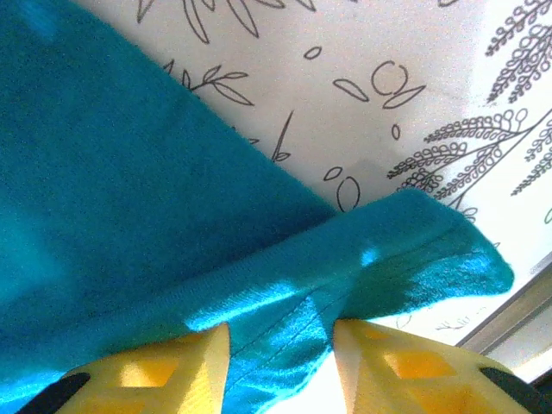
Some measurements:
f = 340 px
| spatial distance the surface at (x=484, y=141) to the surface at (x=415, y=222) (centimetres) | 2.0 |
| viewer distance to the surface at (x=498, y=266) (centimetres) | 7.4 |
| the surface at (x=415, y=222) observed depth (centimetres) | 6.6 |
| the surface at (x=514, y=352) camera distance (centimetres) | 9.6 |
